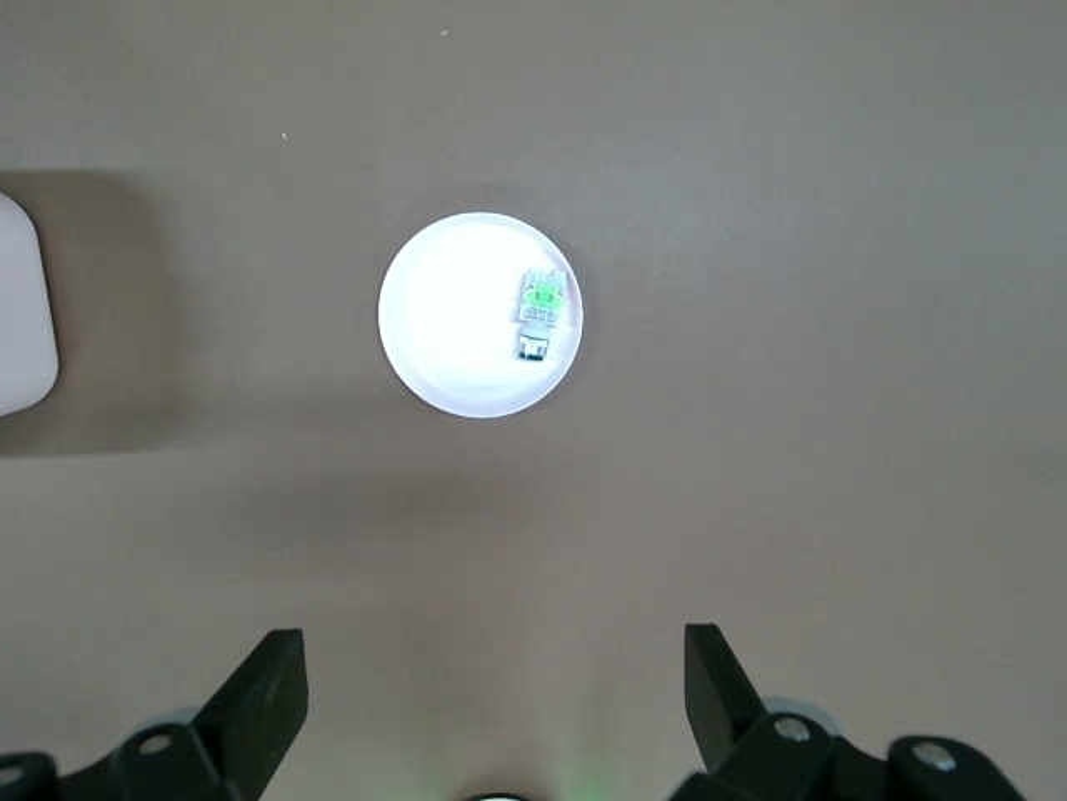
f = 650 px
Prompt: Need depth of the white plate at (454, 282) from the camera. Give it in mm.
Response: about 589 mm

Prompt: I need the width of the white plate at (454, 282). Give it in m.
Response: about 0.182 m

